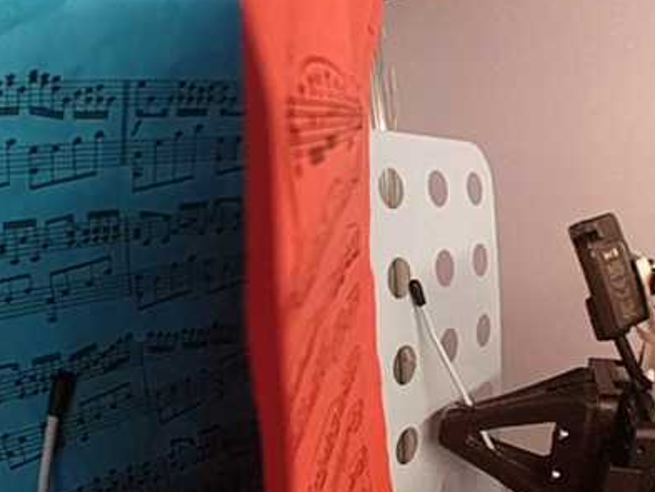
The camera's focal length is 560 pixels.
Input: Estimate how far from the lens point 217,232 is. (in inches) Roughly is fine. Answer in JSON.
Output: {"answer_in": 7}
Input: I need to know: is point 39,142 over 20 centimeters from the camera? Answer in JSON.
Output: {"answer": false}
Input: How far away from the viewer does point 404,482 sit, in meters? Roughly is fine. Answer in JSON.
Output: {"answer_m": 0.27}
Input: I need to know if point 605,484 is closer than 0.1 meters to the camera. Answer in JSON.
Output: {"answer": false}
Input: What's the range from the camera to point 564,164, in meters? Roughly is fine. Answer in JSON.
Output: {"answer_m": 0.68}
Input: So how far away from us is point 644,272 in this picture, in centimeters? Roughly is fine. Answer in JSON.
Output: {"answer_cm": 21}
